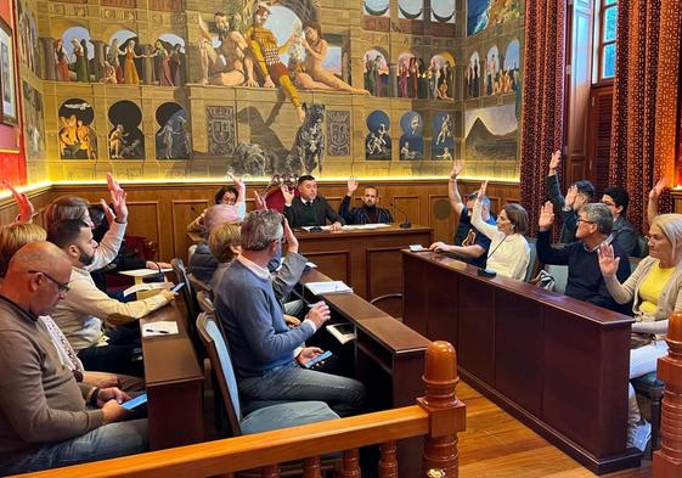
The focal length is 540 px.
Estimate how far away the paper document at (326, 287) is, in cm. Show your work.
Opposite edges: (308, 289), (349, 286)
Physical span ~ 29.8 cm
Span in the image = sqrt((349 - 308)**2 + (289 - 286)**2) = 41 px
Depth = focal length * physical span / span in the image = 540 * 29.8 / 41 = 392.5 cm
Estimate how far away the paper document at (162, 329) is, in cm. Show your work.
Opposite edges: (141, 329), (178, 327)
Physical span ~ 20.5 cm
Span in the image = sqrt((178 - 141)**2 + (329 - 327)**2) = 37 px
Depth = focal length * physical span / span in the image = 540 * 20.5 / 37 = 299.2 cm
